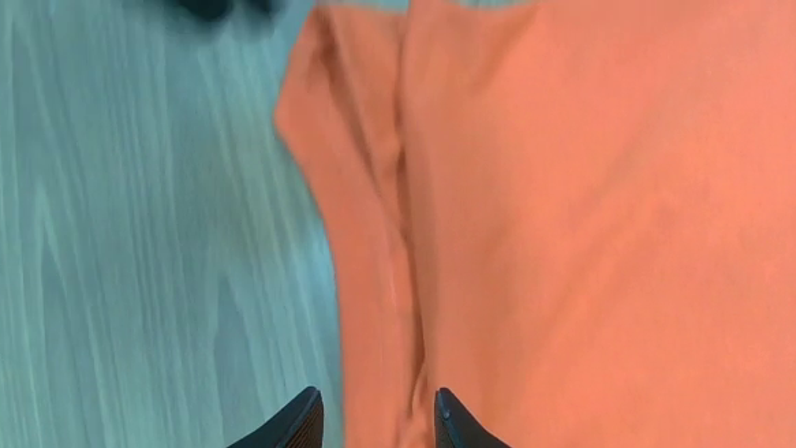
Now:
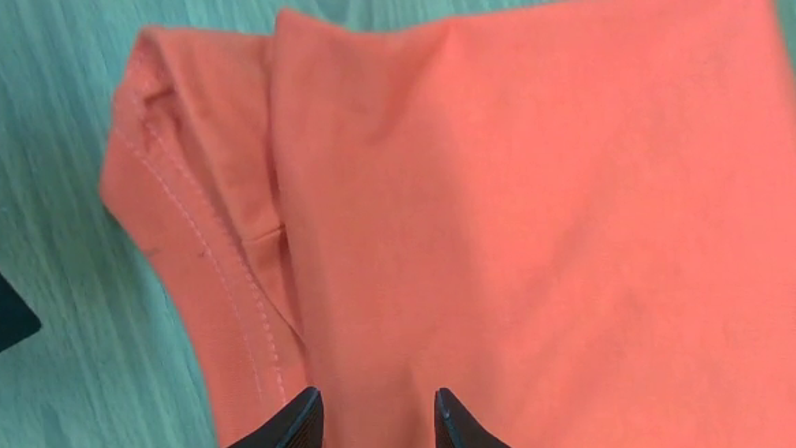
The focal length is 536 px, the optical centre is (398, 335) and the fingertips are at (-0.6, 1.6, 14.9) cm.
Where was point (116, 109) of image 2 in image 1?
[290, 63]
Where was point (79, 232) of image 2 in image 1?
[255, 151]
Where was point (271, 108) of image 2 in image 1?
[401, 64]
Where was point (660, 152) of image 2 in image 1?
[697, 100]
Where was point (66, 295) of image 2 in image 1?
[241, 194]
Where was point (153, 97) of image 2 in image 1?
[317, 54]
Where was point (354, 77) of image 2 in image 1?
[463, 41]
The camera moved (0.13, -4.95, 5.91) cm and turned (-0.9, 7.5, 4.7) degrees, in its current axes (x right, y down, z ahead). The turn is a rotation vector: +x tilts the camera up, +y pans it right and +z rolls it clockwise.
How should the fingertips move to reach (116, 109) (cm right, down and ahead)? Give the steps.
In image 1: (290, 63)
Lens distortion: small
With the camera's turn undone = (290, 63) rotated by (0.9, -7.5, -4.7) degrees = (190, 55)
Disparity in x = 190 - 116 = 74 px
Pixels from centre = 190 - 398 = -208 px
Depth = (focal length * move right - pixels from centre * move ahead) / disparity = (536 * 0.13 - (-208) * 5.91) / 74 = (69.68 - (-1229.28)) / 74 = 1298.96 / 74 = 17.6 cm
Right of the camera ~ -9.4 cm
Down from the camera ~ -7.5 cm
From the fingertips = (right, down, depth) - fingertips = (-9.4, -7.5, 17.6) - (-0.6, 1.6, 14.9) = (-8.8, -9.1, 2.7) cm
Would closing now pinch that exact spot? no
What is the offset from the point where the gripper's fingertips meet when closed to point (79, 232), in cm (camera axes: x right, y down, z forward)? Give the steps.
In image 1: (255, 151)
Lens distortion: small
With the camera's turn undone = (255, 151) rotated by (0.9, -7.5, -4.7) degrees = (160, 149)
Disparity in y = 149 - 232 = -83 px
Pixels from centre = 149 - 335 = -186 px
Depth = (focal length * move down - pixels from centre * move ahead) / disparity = (536 * (-4.95) - (-186) * 5.91) / (-83) = (-2653.2 - (-1099.26)) / (-83) = -1553.94 / (-83) = 18.7 cm
Right of the camera ~ -11.3 cm
Down from the camera ~ -3.6 cm
From the fingertips = (right, down, depth) - fingertips = (-11.3, -3.6, 18.7) - (-0.6, 1.6, 14.9) = (-10.7, -5.2, 3.8) cm
Would closing now pinch that exact spot? no
